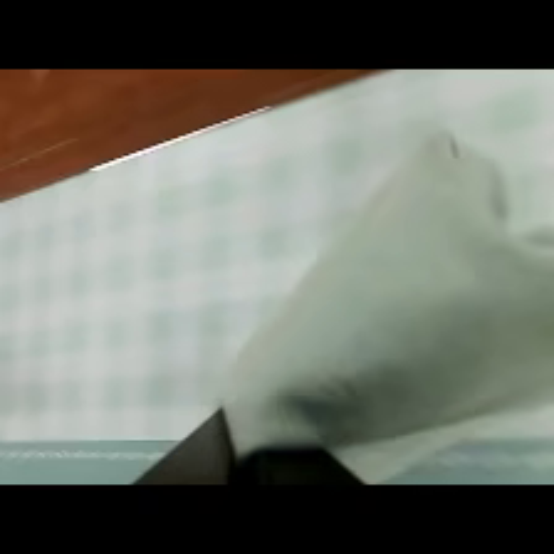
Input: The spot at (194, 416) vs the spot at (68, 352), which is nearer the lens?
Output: The spot at (194, 416)
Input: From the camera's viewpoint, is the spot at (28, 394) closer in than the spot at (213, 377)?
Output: No
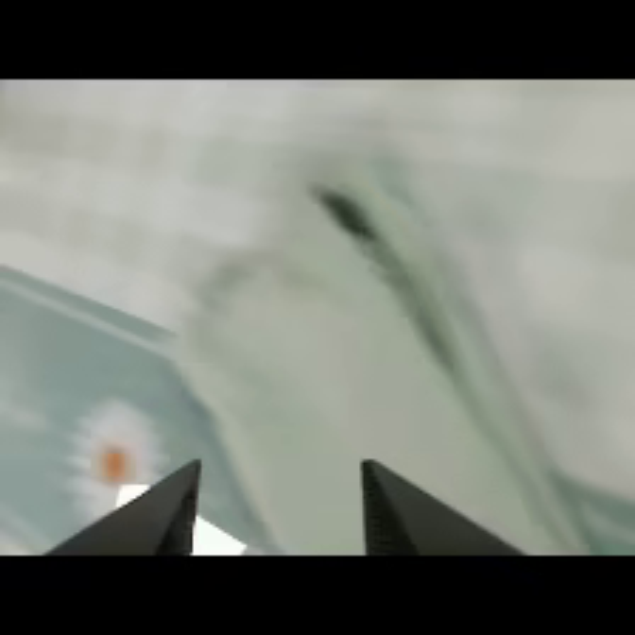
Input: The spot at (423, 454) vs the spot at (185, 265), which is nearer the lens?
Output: The spot at (423, 454)
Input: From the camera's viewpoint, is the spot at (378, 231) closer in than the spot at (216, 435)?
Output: Yes
